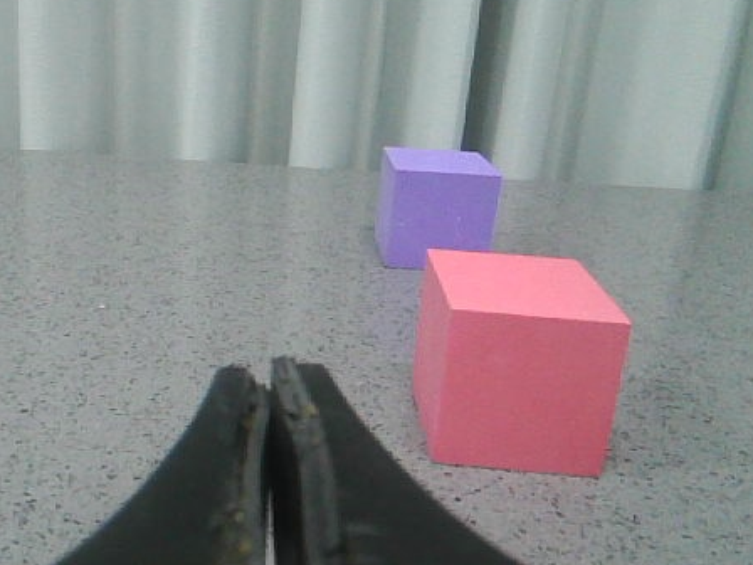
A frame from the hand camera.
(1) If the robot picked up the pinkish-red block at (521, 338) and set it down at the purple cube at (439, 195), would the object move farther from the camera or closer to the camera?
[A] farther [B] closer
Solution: [A]
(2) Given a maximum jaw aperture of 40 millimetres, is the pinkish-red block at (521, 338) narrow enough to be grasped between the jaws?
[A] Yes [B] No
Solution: [B]
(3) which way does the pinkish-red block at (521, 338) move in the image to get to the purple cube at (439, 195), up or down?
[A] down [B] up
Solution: [B]
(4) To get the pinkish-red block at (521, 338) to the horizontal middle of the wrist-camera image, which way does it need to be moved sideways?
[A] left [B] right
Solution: [A]
